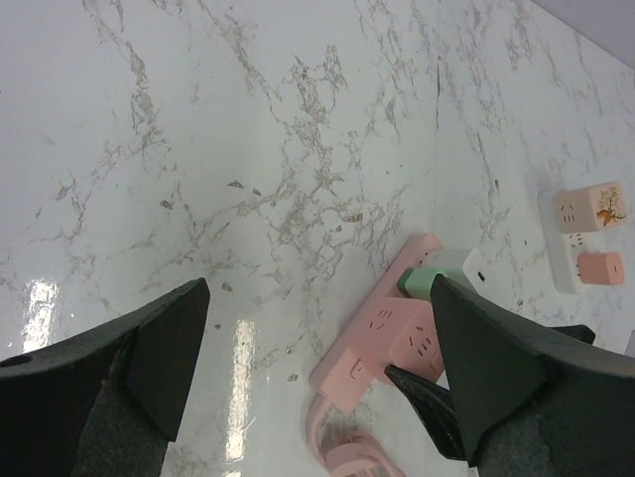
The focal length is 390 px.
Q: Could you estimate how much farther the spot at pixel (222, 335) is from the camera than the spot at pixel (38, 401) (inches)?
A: Roughly 10.7 in
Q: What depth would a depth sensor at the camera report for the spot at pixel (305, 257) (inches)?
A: Roughly 14.8 in
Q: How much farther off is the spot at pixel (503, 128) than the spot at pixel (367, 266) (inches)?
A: Roughly 5.2 in
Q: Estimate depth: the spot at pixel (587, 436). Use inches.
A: Roughly 2.5 in
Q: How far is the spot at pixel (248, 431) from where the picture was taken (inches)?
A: Roughly 13.2 in
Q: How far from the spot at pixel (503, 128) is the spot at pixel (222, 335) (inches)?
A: Roughly 18.3 in
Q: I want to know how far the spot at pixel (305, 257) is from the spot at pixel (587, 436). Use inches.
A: Roughly 12.6 in
